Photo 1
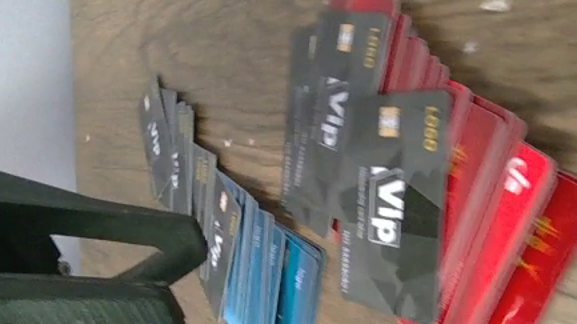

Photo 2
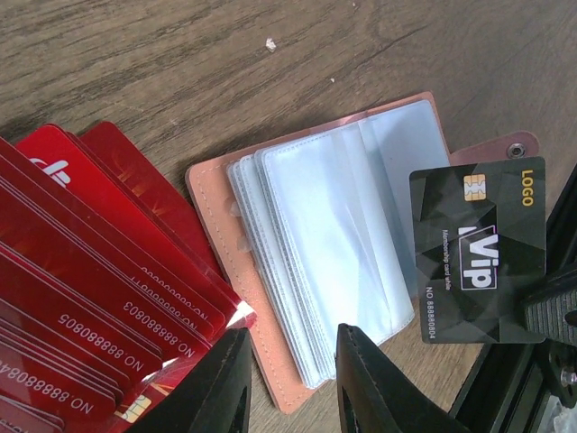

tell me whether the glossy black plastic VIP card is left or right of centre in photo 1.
Right
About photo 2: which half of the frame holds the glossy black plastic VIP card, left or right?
Right
